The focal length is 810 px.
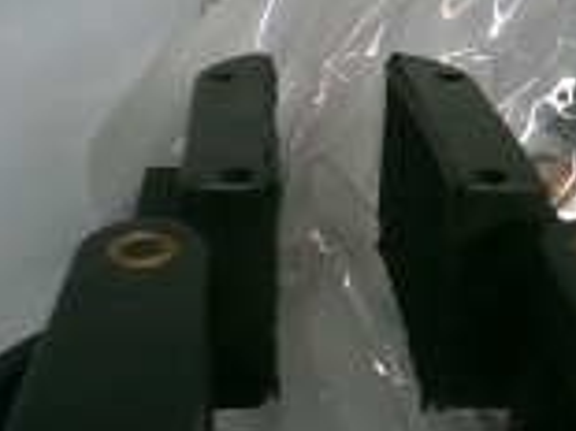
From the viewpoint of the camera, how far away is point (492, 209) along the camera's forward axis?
7.6 cm

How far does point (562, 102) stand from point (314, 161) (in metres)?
0.033

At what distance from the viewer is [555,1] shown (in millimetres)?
110

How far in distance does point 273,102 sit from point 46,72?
0.034 m

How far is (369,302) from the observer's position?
3.82 inches

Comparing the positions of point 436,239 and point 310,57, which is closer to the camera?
point 436,239

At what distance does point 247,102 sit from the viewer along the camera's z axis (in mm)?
89

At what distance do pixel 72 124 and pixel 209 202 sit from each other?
0.036 metres

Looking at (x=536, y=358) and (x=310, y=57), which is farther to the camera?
(x=310, y=57)

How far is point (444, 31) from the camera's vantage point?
107mm

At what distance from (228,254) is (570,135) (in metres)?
0.048

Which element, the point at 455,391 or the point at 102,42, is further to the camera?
the point at 102,42

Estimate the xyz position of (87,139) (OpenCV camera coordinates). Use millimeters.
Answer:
(-26, -10, 103)

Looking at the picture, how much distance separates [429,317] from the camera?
85 millimetres

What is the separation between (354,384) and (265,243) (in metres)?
0.025

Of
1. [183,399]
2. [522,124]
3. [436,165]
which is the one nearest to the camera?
[183,399]

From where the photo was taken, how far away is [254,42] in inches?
4.02

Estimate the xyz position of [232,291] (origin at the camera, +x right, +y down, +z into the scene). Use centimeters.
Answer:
(-0.5, 0.7, 7.8)

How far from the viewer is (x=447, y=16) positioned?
0.352 ft

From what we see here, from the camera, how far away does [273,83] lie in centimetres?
9.2

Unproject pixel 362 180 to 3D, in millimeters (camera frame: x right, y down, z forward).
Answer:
(9, -5, 102)

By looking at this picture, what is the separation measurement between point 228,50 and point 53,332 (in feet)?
0.178

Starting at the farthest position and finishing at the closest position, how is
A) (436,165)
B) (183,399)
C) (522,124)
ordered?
1. (522,124)
2. (436,165)
3. (183,399)
